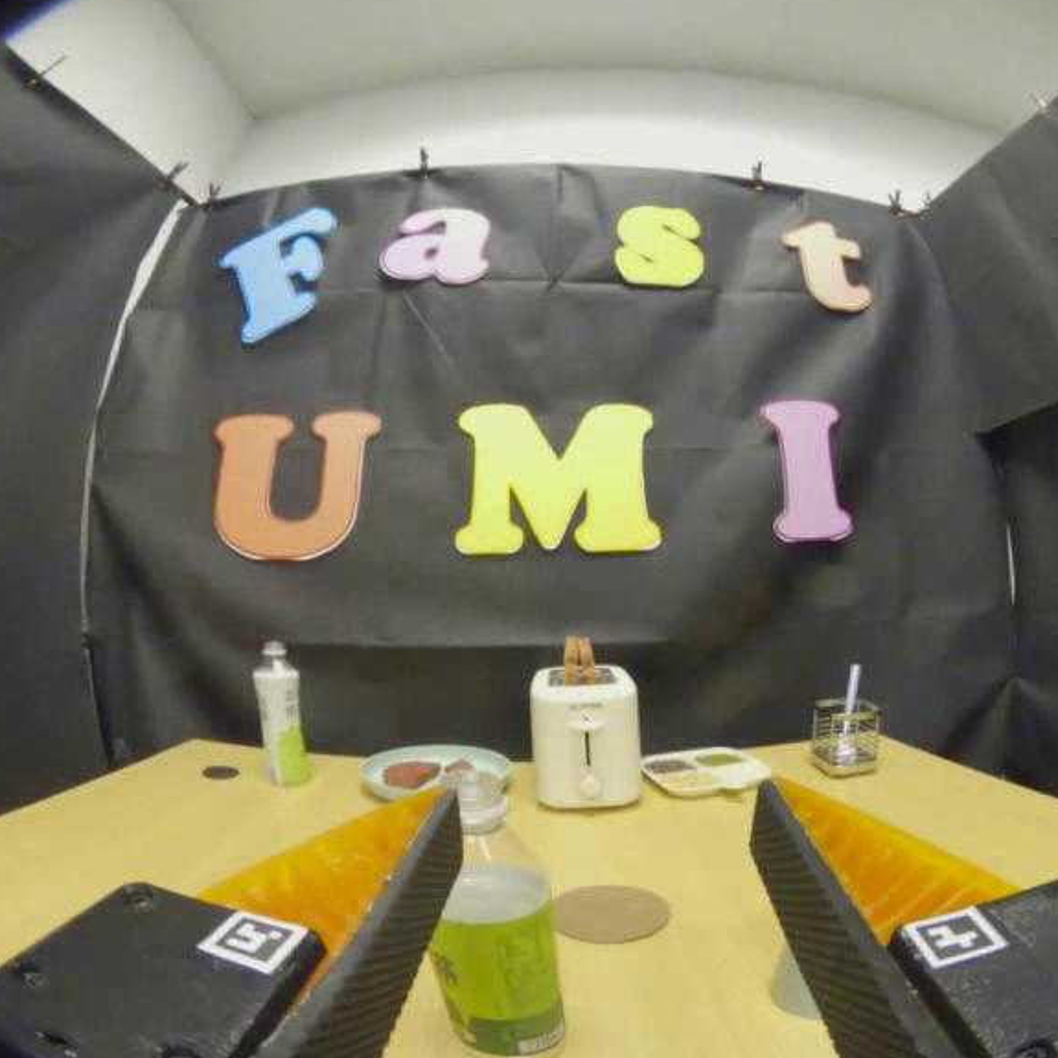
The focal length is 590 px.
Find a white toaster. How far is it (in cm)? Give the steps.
Pixel: (586, 735)
Opposite edges: (533, 740), (638, 733)
Apparent span = √((638 - 533)² + (740 - 733)²) = 105 px
Physical span ≈ 11.6 cm
Depth = focal length · physical span / apparent span = 590 · 11.6 / 105 = 65.2 cm
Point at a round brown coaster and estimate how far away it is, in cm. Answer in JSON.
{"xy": [611, 913], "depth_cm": 36.5}
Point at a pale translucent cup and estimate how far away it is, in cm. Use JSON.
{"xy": [790, 985], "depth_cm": 23.5}
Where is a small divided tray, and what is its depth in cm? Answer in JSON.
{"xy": [705, 771], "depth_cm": 69.3}
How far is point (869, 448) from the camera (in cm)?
103.7
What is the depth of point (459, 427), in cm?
94.4
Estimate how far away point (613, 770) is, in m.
0.617
